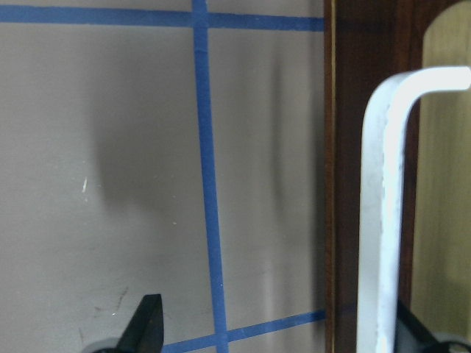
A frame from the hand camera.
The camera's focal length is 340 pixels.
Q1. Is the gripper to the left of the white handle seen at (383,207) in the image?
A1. yes

